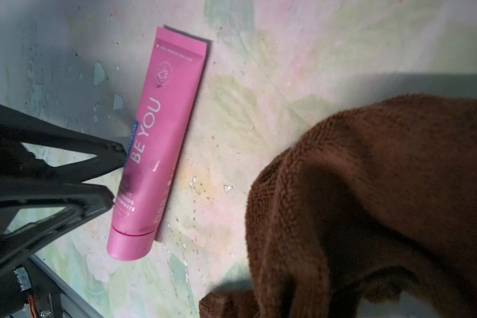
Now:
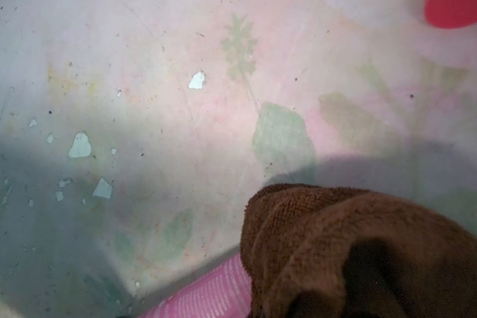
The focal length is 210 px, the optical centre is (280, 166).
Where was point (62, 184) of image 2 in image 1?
[94, 108]
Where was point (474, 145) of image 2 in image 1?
out of view
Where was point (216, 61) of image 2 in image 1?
out of view
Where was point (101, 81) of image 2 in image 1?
[99, 12]
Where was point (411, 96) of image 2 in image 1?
out of view
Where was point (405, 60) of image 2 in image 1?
out of view
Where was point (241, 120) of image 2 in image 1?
out of view
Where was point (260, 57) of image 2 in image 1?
out of view
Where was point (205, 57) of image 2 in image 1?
out of view
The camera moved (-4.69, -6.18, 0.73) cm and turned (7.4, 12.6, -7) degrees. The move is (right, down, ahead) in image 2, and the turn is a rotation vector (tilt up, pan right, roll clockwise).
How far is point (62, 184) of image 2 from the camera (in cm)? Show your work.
In image 1: (94, 108)
Lens distortion: small
Corrected for the turn = (94, 108) rotated by (-7.4, -12.6, 7) degrees = (11, 95)
Parallax in y = 95 - 184 = -89 px
Pixels from centre = 95 - 166 = -71 px
Depth = (focal length · move down - pixels from centre · move ahead) / parallax = (210 · (-6.18) - (-71) · 0.73) / (-89) = (-1297.8 - (-51.83)) / (-89) = -1245.97 / (-89) = 14.0 cm
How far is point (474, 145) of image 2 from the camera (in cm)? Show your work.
In image 1: out of view, so can't triangulate
Estimated depth ≈ 8.8 cm
